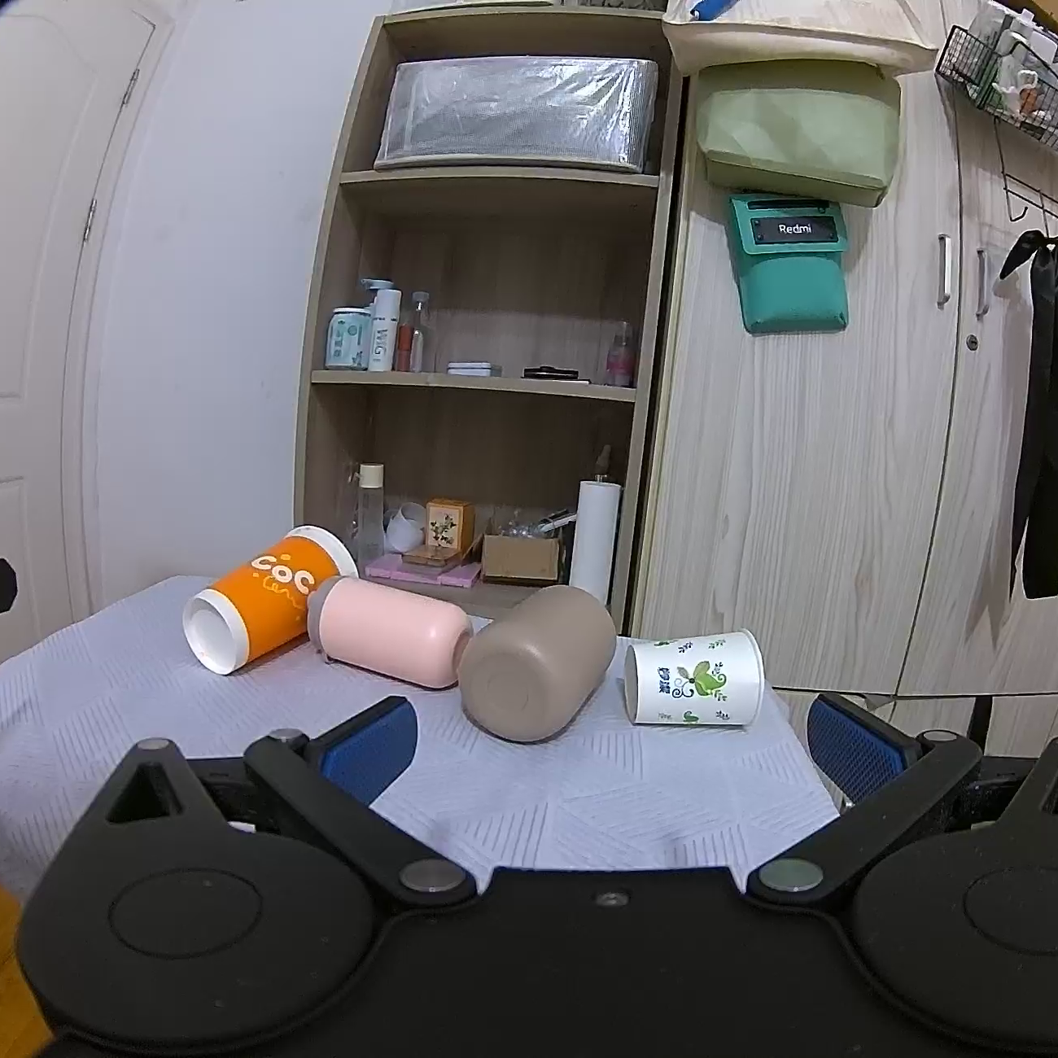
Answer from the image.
Which side of the orange paper cup at pixel (253, 611) needs a block so the taupe cup at pixel (534, 666) can't slide sideways into it, right or left, from the camera's view?
Right.

To place a cup beside the orange paper cup at pixel (253, 611) on the side away from the taupe cup at pixel (534, 666), should it go right or left of the orange paper cup at pixel (253, 611) in the image?
Left.

